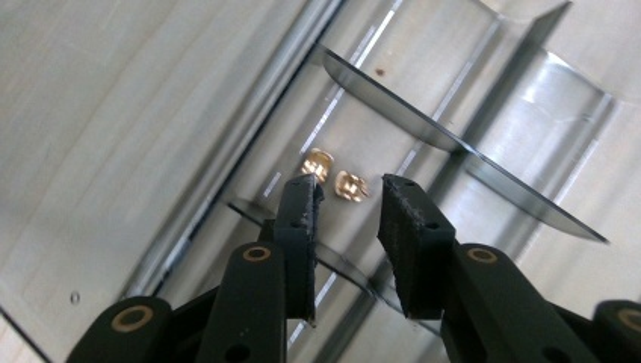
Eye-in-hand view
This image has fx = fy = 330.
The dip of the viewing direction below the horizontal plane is 86°.
